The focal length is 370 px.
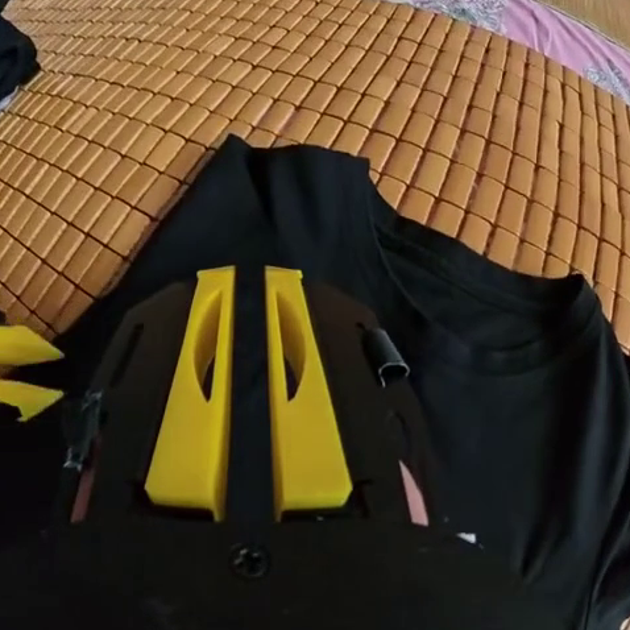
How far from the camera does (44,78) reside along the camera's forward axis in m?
0.308

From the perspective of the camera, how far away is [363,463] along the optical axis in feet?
0.224

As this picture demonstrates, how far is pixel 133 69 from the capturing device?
303mm

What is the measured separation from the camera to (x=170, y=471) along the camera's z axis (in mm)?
62

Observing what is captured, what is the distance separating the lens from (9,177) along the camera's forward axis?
0.864 ft

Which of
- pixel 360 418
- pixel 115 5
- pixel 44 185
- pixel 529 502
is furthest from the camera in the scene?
pixel 115 5

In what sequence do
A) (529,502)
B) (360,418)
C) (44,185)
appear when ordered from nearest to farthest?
(360,418) < (529,502) < (44,185)

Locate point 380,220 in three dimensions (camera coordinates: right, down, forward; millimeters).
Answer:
(46, -64, 248)

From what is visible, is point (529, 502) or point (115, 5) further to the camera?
point (115, 5)

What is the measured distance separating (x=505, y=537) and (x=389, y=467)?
0.625 ft

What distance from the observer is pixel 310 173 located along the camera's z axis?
23.9cm

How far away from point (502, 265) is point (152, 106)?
0.329 m

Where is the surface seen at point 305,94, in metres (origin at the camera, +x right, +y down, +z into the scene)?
(-0.003, -0.194, 0.288)

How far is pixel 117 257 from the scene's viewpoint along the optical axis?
0.791 ft

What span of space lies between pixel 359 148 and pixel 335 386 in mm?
240

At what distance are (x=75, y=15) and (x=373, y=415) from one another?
658 mm

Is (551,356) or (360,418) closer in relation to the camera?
(360,418)

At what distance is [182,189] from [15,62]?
0.292 m

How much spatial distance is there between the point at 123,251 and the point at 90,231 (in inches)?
1.53

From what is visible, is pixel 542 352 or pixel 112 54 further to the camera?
pixel 112 54

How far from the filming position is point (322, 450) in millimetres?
69

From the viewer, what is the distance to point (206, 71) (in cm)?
29.9

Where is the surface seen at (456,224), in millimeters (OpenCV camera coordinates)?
(103, -62, 251)
